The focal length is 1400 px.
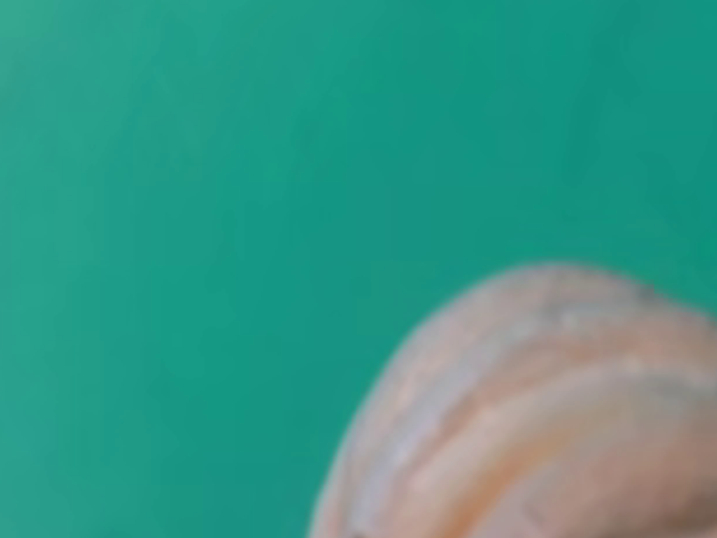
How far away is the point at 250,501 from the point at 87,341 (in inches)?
2.18

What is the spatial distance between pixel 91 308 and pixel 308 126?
6.5cm

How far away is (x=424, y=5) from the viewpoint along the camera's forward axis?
31.8 cm

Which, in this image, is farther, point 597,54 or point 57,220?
point 57,220

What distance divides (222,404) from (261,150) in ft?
0.19

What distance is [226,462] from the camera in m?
0.31

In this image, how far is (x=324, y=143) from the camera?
320mm

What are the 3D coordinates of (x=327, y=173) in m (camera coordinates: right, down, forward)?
(-0.007, -0.021, 0.318)

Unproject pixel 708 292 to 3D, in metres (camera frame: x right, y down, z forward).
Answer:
(0.073, 0.005, 0.288)

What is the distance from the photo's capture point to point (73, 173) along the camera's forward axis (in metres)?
0.34

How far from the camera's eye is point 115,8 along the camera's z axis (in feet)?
1.13

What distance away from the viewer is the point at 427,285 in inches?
12.05

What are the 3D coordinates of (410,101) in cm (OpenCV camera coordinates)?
(1.2, -3.8, 31.5)

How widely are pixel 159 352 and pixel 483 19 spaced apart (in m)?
0.10

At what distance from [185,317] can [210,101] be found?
0.05 metres

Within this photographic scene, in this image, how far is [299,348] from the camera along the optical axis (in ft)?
1.02

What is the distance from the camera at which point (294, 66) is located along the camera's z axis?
32.6 cm

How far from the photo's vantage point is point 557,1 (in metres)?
0.31

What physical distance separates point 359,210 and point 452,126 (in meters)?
0.03

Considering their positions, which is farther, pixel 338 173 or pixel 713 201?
pixel 338 173
